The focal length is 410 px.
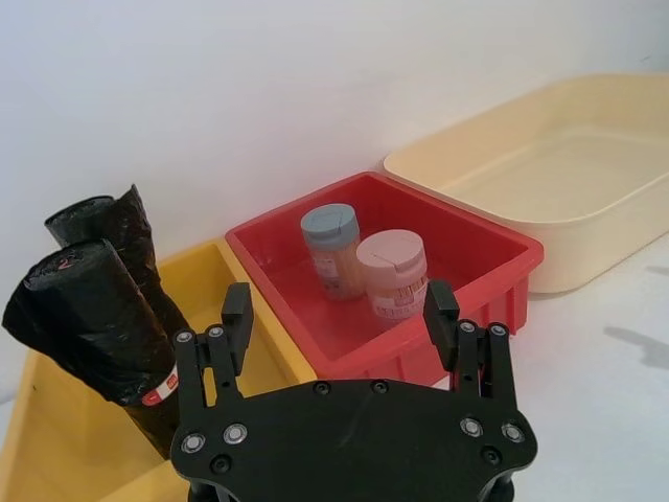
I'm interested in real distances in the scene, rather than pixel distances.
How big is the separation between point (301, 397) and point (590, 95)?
0.609m

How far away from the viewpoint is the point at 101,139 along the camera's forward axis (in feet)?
1.150

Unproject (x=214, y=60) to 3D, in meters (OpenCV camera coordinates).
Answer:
(-0.108, -0.175, 0.372)

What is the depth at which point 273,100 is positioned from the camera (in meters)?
0.412

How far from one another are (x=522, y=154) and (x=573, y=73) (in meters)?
0.146

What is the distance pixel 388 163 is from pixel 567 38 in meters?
0.328

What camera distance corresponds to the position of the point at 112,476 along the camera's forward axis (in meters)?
0.280

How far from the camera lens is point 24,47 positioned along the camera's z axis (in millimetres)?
306

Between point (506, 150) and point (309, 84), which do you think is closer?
point (309, 84)

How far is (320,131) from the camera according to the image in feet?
1.470

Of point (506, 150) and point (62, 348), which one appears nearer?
point (62, 348)

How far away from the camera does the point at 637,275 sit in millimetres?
338

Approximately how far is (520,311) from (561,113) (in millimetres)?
400

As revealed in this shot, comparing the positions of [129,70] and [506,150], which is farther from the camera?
[506,150]

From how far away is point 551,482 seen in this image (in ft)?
0.757

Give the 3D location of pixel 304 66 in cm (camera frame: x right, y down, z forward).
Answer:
(-2.9, -18.9, 41.5)

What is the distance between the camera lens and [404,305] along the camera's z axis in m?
0.294

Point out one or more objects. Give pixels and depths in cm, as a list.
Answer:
- garbage bag (92,319): 20.2 cm
